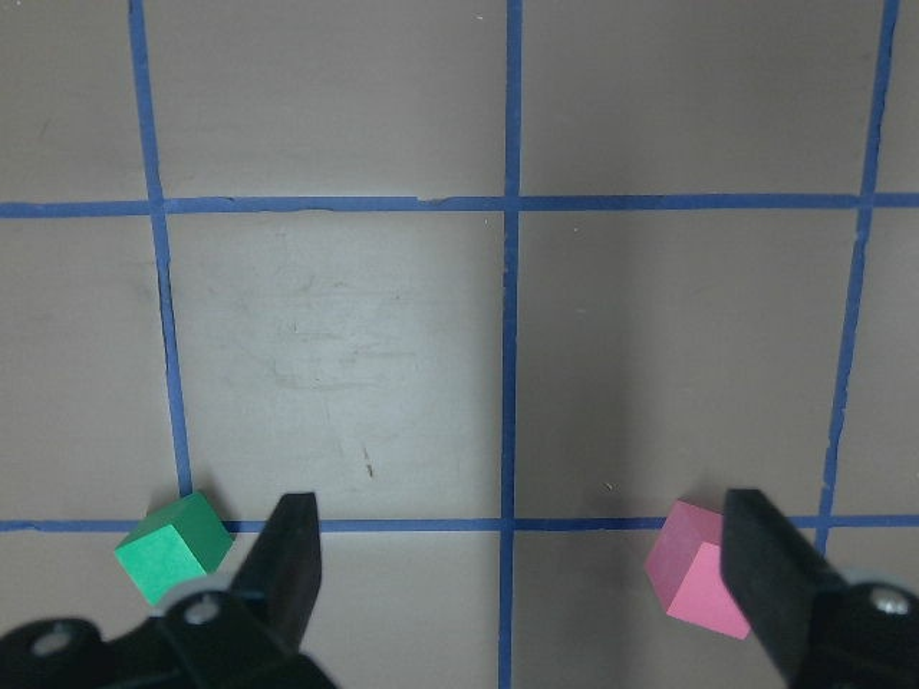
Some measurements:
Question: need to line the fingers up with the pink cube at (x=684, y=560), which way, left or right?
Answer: Right.

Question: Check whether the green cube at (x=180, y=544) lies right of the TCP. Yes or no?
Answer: No.

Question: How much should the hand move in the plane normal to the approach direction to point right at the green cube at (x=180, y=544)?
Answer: 215 millimeters to the left, then 157 millimeters down.

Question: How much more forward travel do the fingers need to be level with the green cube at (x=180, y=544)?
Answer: 265 millimeters.

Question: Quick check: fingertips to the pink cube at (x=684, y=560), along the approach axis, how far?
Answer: 273 millimeters.

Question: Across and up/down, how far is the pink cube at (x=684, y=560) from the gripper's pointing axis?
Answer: 128 millimeters to the right, then 169 millimeters down.

